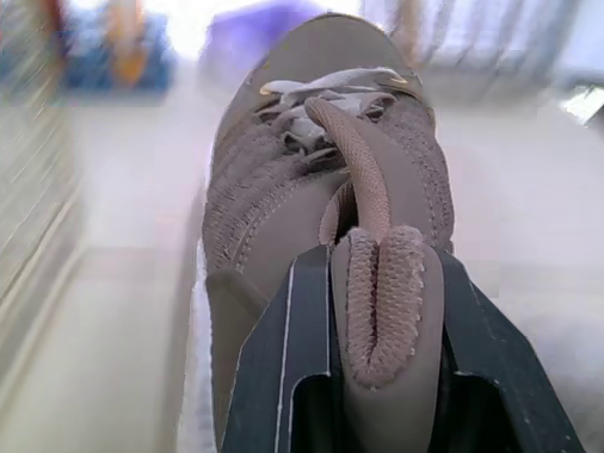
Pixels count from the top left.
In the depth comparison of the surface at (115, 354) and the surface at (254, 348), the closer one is the surface at (254, 348).
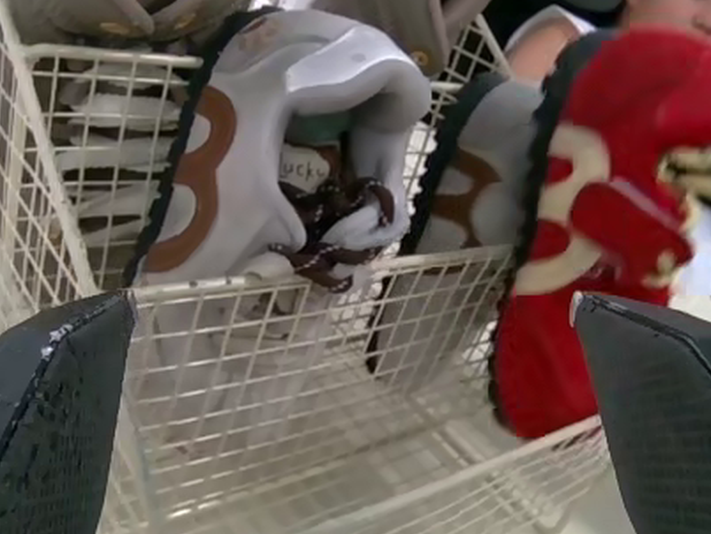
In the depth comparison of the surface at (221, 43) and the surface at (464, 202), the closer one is the surface at (221, 43).
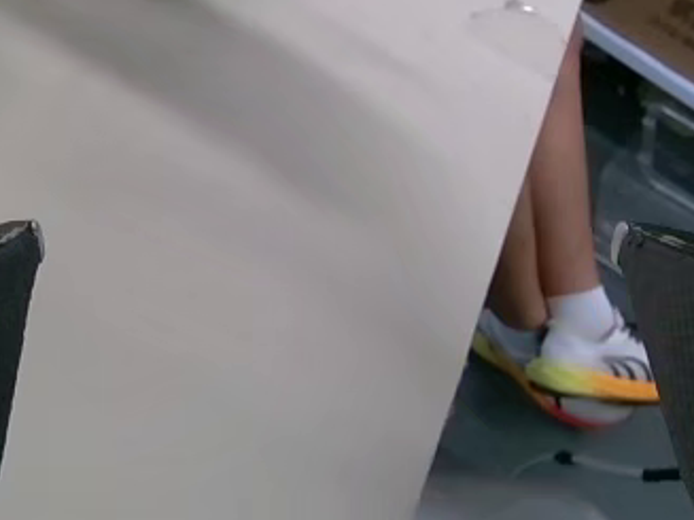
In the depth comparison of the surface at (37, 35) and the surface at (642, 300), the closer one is the surface at (642, 300).
